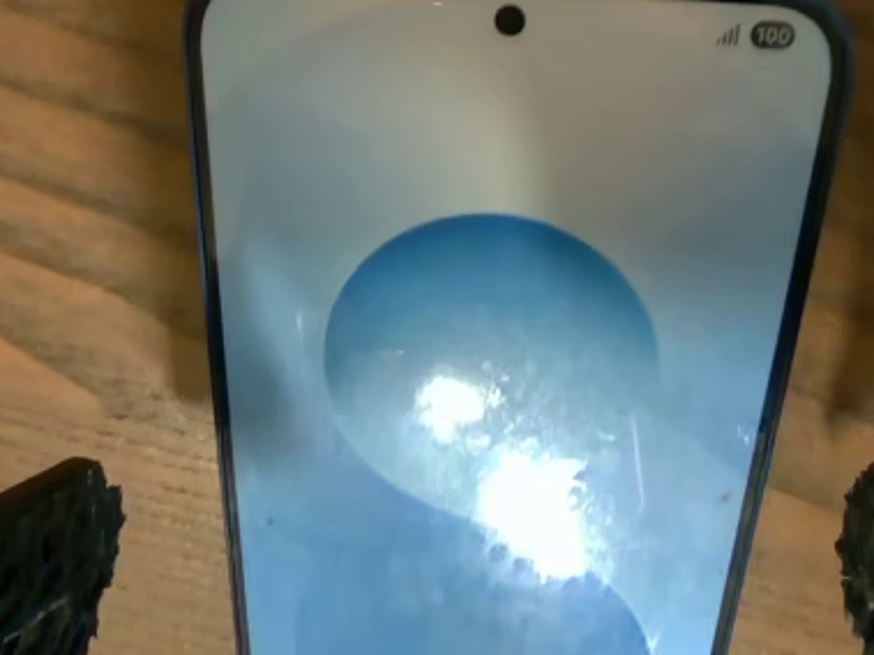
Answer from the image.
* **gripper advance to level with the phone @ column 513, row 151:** 0.5 in
